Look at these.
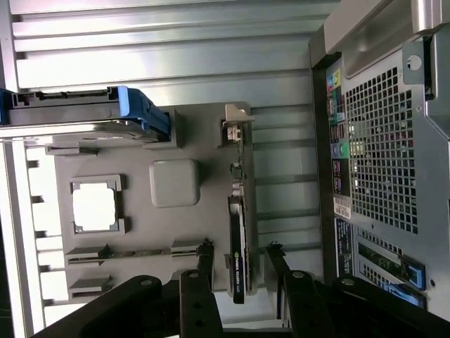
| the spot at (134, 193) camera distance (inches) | 12 |
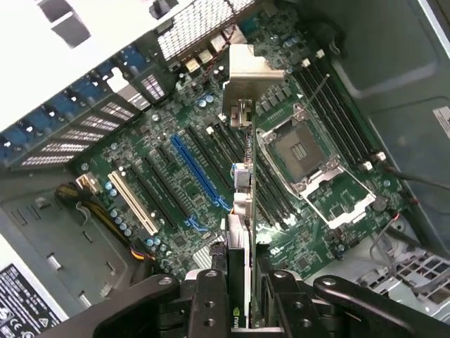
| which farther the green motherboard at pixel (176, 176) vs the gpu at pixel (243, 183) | green motherboard |
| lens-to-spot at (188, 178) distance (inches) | 13 |
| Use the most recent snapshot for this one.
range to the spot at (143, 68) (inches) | 9 |
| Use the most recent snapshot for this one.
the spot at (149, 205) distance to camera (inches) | 13 |
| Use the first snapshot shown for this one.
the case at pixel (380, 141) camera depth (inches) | 8 |
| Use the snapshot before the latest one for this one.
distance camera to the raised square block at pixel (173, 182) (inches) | 7 |
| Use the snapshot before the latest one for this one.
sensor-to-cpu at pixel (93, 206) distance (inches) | 11 |
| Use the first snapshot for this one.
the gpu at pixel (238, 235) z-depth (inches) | 9 |
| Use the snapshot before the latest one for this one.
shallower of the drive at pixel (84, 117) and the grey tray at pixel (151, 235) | drive |
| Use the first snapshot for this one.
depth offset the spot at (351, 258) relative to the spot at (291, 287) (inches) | 8 |
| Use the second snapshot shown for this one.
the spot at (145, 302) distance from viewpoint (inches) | 3 |
